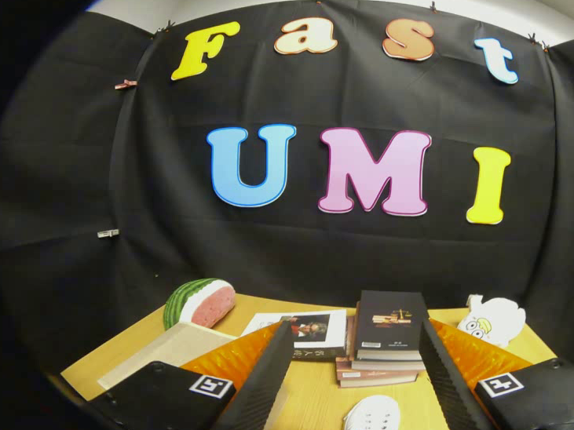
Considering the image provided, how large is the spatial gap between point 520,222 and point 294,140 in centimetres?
96.2

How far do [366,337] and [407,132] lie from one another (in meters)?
0.75

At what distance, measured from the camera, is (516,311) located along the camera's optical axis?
428 millimetres

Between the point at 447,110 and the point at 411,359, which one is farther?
the point at 447,110

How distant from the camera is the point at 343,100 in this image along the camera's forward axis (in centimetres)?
81.5

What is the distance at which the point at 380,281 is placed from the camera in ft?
2.89

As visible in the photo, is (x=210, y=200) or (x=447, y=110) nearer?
(x=447, y=110)

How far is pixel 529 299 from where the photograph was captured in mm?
703

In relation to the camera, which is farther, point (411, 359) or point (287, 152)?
point (287, 152)

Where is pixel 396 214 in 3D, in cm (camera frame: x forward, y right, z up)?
(83.2, 37.7, 0.2)

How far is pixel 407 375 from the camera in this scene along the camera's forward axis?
393 mm

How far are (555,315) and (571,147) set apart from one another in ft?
2.86

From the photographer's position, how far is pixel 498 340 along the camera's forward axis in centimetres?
39.1

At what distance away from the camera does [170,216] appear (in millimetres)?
1041

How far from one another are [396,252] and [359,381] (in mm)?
569

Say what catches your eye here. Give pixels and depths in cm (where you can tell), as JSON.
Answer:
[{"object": "white cartoon-faced plush toy", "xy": [491, 318], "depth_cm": 43.7}, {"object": "wooden table", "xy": [315, 428]}, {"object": "watermelon-slice toy", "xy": [199, 301], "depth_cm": 65.4}, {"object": "pale closed book", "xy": [164, 354]}]

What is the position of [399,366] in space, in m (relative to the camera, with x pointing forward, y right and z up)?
(0.399, 0.201, -0.358)

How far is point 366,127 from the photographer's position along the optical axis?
81.2cm
